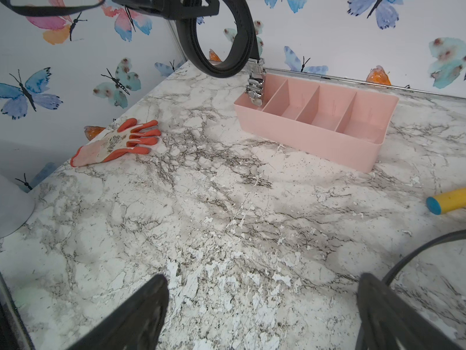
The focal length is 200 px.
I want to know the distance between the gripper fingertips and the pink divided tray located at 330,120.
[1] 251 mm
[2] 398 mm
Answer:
[2] 398 mm
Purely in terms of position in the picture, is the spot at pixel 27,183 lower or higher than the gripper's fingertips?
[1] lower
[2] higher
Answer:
[2] higher
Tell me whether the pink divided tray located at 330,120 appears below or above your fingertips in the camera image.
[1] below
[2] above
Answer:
[2] above
